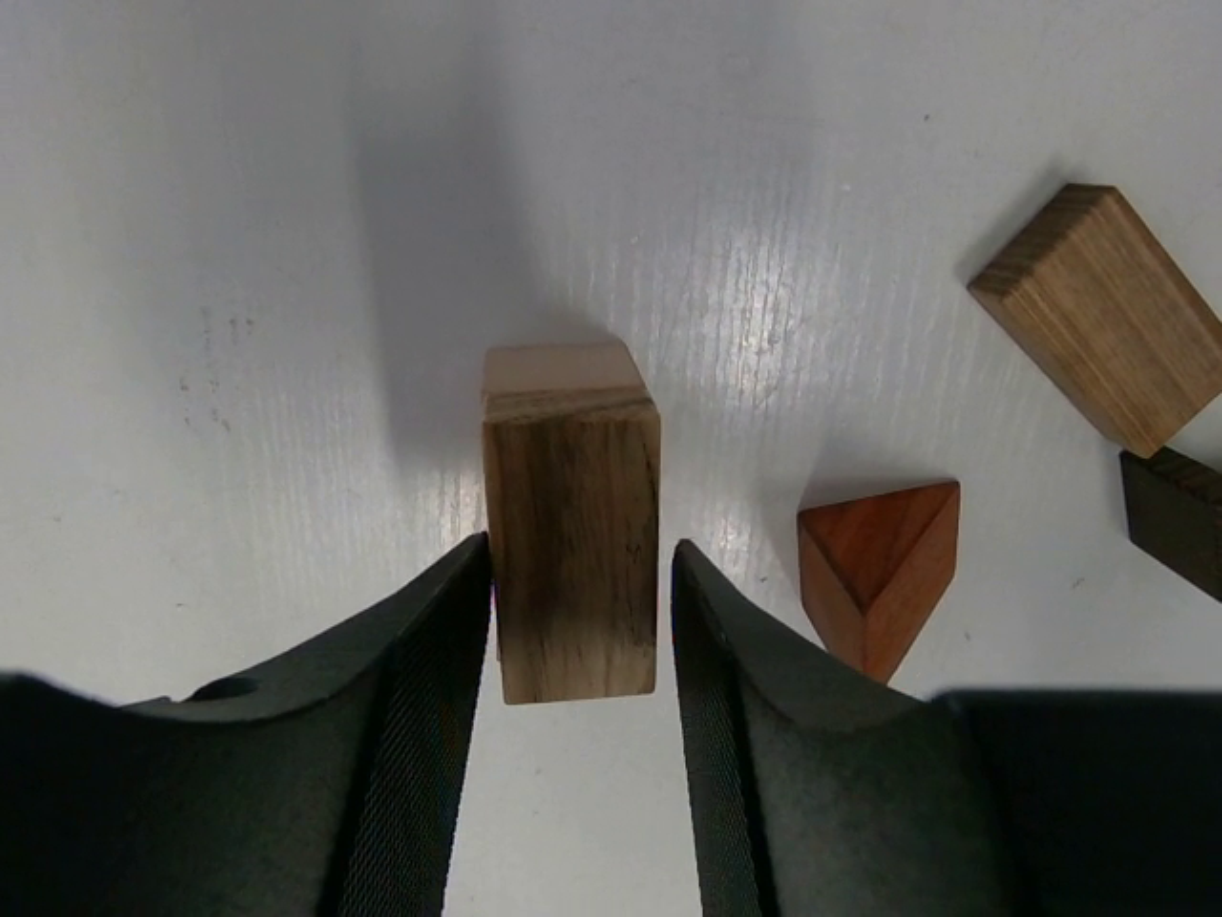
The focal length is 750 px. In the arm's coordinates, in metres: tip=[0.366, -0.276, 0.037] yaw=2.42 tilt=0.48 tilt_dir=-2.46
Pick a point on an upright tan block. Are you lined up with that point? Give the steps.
Upright tan block: at (573, 533)
Where the gripper would land: (578, 552)
Error right in the picture ~ -0.001 m
Error up in the picture ~ 0.014 m
Picture right, in the arm's axes = (cos(yaw), sin(yaw)) = (cos(2.42), sin(2.42)) = (-0.751, 0.661)
Picture up, in the arm's axes = (-sin(yaw), cos(yaw)) = (-0.661, -0.751)
Move = error right * picture right + error up * picture up = -0.001 * (-0.751, 0.661) + 0.014 * (-0.661, -0.751) = (-0.009, -0.011) m
New position = tip + move = (0.366, -0.276) + (-0.009, -0.011) = (0.357, -0.287) m
Distance to move = sqrt((-0.009)**2 + (-0.011)**2) = 0.014 m
Lined up (within 0.02 m)? 0.014 < 0.02, so yes
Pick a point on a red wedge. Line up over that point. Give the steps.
Red wedge: at (881, 570)
Where the gripper would land: (578, 552)
Error right in the picture ~ 0.064 m
Error up in the picture ~ -0.008 m
Picture right, in the arm's axes = (cos(yaw), sin(yaw)) = (cos(2.42), sin(2.42)) = (-0.751, 0.661)
Picture up, in the arm's axes = (-sin(yaw), cos(yaw)) = (-0.661, -0.751)
Move = error right * picture right + error up * picture up = 0.064 * (-0.751, 0.661) + (-0.008) * (-0.661, -0.751) = (-0.043, 0.048) m
New position = tip + move = (0.366, -0.276) + (-0.043, 0.048) = (0.323, -0.228) m
Distance to move = sqrt((-0.043)**2 + 0.048**2) = 0.064 m
Lined up already (within 0.02 m)? 0.064 >= 0.02, so no
